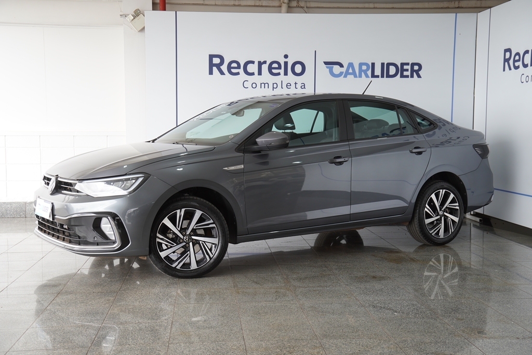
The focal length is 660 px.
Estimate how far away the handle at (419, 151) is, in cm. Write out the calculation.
Edge pixels: (409, 149), (425, 151)
Physical size ≈ 14.0 cm
Size in pixels = √((425 - 409)² + (151 - 149)²) = 16 px
Distance = focal length · physical size / size in pixels = 660 · 14.0 / 16 = 577.5 cm
